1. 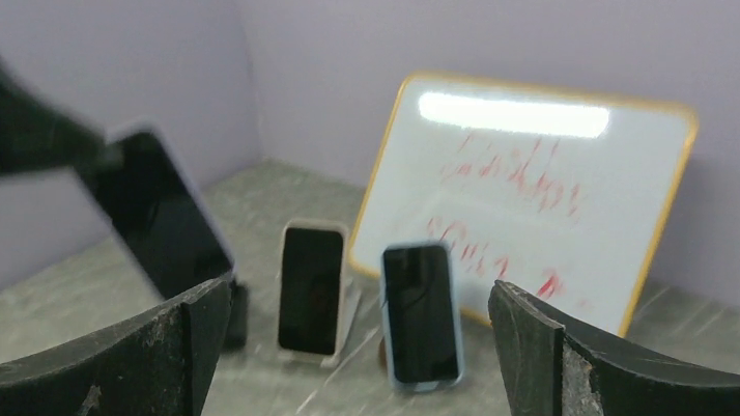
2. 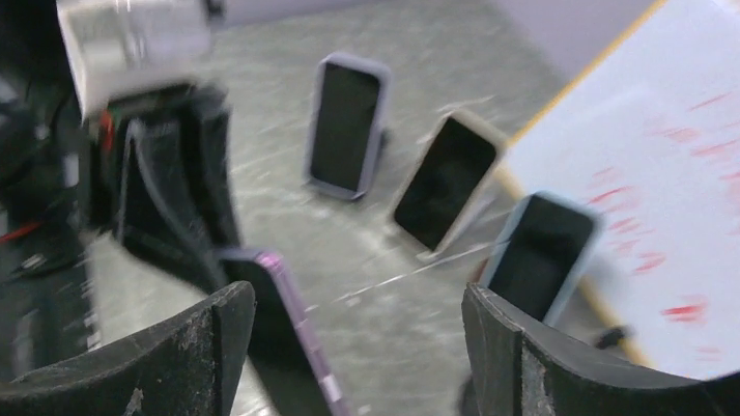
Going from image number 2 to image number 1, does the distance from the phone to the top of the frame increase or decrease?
increase
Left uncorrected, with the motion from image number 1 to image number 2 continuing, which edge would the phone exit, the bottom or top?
top
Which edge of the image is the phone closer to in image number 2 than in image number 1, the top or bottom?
top
